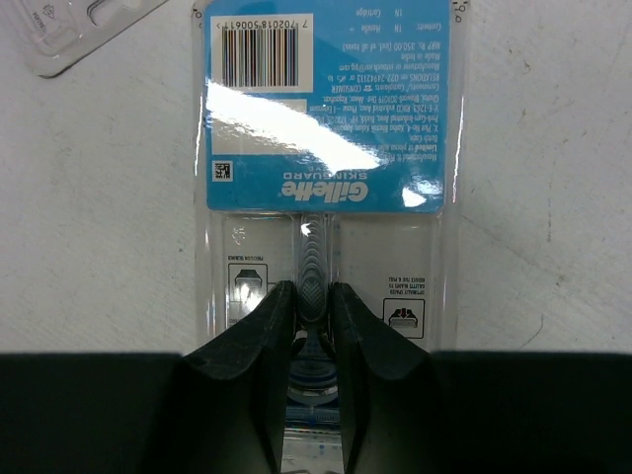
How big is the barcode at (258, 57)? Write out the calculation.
Physical span: about 2.5 cm
Opposite edges: (222, 57), (297, 57)
Apparent span = 297 - 222 = 75 px
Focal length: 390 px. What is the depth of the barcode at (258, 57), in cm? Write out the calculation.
Distance from the camera = focal length * physical span / apparent span = 390 * 2.5 / 75 = 13.0 cm
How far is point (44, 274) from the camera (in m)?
0.163
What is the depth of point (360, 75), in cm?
12.4
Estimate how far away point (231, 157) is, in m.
0.130
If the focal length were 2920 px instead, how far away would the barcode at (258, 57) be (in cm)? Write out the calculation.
Distance from the camera = focal length * physical span / apparent span = 2920 * 2.5 / 75 = 97.3 cm
